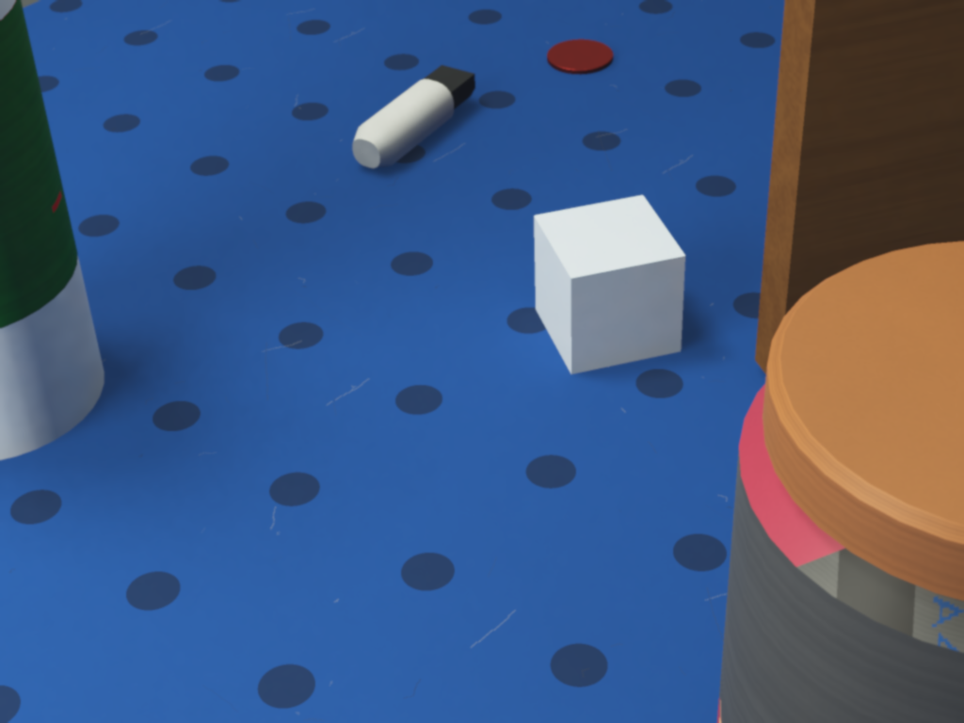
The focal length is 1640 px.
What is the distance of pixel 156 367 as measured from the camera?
459 mm

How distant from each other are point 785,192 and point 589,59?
7.88 inches

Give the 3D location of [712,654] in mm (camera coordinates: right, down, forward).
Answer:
(52, 66, 368)

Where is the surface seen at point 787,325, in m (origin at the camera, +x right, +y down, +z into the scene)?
(0.052, -0.006, 0.277)

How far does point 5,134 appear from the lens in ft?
1.264

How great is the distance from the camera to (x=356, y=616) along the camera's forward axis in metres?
0.381

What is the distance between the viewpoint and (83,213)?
524mm

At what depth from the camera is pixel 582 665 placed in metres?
0.367

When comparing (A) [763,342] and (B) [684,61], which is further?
(B) [684,61]

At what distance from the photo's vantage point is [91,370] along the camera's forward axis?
44.2 cm

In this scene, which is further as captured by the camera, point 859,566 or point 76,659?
point 76,659

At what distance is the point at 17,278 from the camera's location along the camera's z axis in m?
0.404

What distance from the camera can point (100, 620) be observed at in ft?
1.256

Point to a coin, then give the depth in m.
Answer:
(580, 56), 0.592 m

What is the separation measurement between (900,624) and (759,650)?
3.8 centimetres

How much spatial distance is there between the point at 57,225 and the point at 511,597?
0.484 feet

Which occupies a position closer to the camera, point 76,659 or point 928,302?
point 928,302

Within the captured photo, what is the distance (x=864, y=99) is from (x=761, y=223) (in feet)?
0.389
